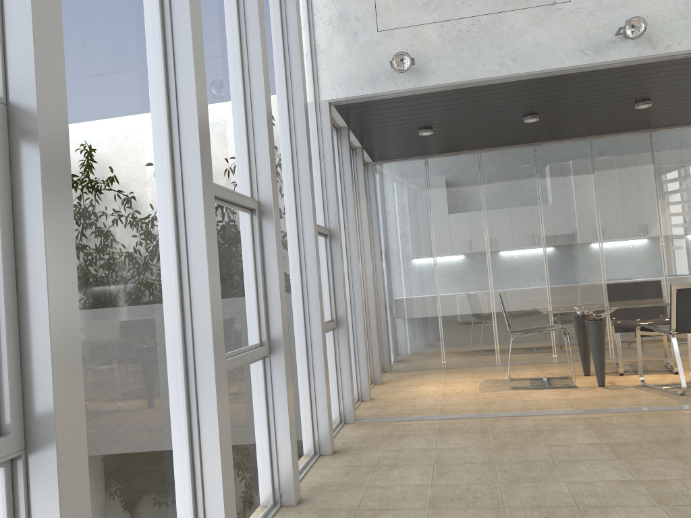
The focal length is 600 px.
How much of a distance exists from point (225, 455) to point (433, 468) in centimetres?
168

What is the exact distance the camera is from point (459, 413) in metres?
4.94

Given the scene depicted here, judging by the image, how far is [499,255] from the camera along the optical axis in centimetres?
744

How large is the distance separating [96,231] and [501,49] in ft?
13.0

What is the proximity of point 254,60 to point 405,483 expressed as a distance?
2468mm

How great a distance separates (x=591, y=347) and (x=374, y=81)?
10.4ft

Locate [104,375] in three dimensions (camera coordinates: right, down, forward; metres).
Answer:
(-0.71, 0.34, 1.75)

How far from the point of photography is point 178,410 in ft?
7.17

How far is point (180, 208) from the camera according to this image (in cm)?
229

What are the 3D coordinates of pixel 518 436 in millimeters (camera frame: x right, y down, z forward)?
(1185, 1217, 4096)

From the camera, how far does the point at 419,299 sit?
757 centimetres

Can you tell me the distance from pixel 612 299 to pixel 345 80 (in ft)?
12.7

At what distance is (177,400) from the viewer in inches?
86.0

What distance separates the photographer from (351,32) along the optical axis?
5.02m

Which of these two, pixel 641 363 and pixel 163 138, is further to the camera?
pixel 641 363

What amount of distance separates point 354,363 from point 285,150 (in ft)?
8.45

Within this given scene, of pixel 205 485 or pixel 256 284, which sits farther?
pixel 256 284

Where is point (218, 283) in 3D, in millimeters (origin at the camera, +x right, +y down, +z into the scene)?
(-500, 97, 2366)

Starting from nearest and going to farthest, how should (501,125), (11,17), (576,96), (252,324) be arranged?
1. (11,17)
2. (252,324)
3. (576,96)
4. (501,125)

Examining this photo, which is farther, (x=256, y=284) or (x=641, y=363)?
(x=641, y=363)

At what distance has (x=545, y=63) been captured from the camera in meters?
4.73

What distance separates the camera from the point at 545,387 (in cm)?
574

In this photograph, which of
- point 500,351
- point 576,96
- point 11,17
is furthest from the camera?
point 500,351
